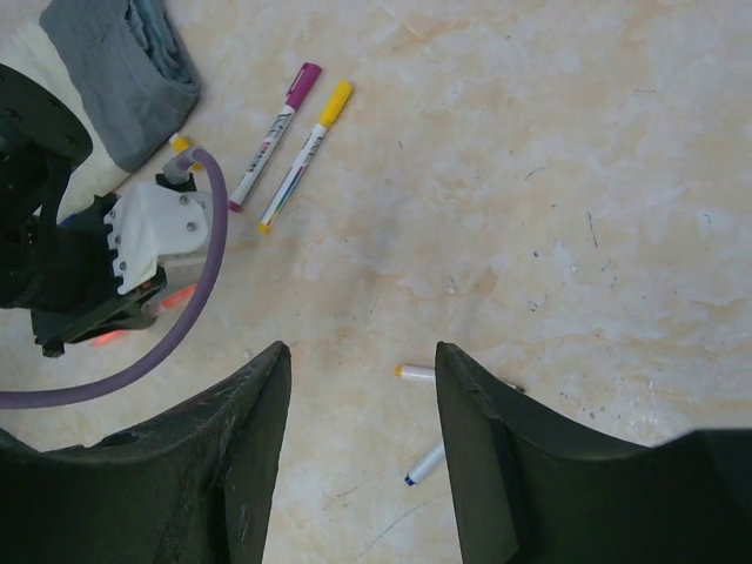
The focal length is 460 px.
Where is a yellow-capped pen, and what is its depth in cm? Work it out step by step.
Pixel: (343, 91)
Edge pixels: (262, 233), (348, 83)
Size in the image = sqrt((348 - 262)^2 + (233 - 83)^2) = 173 px
True size ≈ 13.9 cm
Distance = focal length * true size / size in the image = 460 * 13.9 / 173 = 37.0 cm
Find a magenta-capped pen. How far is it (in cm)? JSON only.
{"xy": [309, 73], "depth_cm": 37.9}
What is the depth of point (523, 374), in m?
0.305
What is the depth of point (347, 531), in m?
0.328
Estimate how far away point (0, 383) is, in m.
0.460
